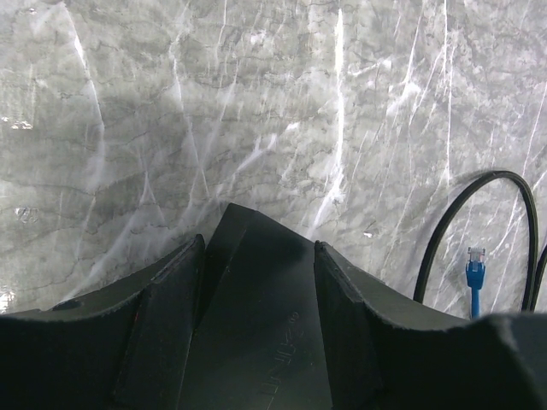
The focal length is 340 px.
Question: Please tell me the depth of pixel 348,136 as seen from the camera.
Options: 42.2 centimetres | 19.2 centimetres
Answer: 19.2 centimetres

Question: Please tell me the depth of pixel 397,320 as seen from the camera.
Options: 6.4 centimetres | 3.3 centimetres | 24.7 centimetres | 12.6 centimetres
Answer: 6.4 centimetres

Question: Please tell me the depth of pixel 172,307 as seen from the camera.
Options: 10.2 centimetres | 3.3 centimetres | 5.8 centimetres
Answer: 10.2 centimetres

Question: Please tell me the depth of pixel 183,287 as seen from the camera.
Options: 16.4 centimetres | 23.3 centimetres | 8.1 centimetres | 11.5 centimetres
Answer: 11.5 centimetres

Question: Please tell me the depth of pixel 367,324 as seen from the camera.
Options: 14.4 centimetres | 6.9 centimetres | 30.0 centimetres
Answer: 6.9 centimetres

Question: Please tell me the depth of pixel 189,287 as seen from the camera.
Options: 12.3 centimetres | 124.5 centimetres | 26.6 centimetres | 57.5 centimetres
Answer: 12.3 centimetres

